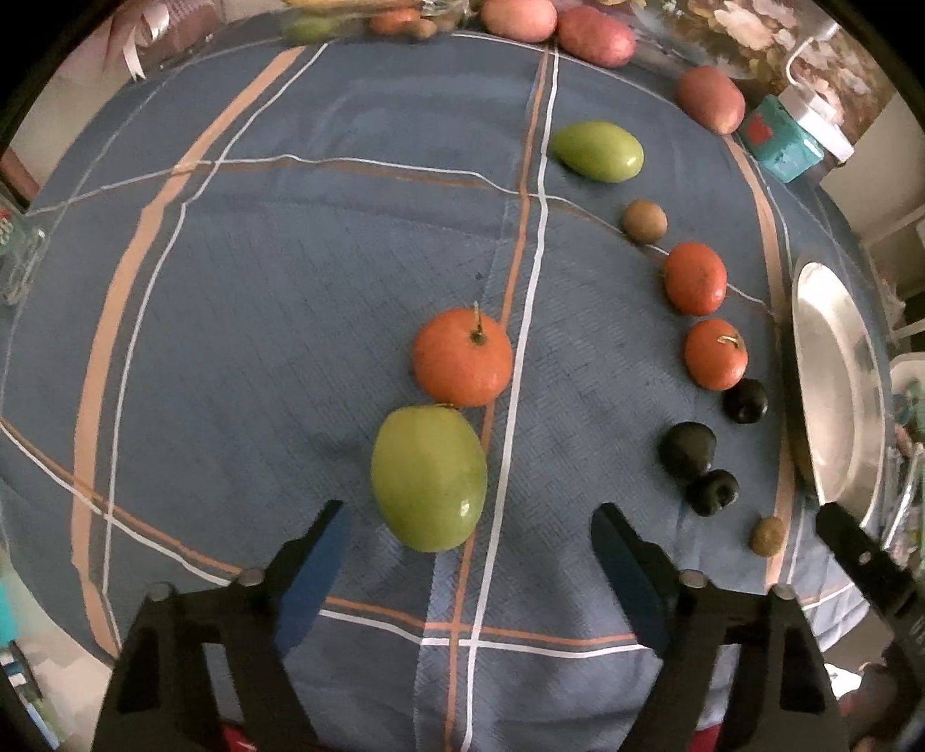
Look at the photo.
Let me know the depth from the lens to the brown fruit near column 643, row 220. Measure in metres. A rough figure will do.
0.15

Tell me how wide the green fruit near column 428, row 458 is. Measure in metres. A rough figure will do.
0.04

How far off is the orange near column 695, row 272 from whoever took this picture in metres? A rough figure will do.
0.13

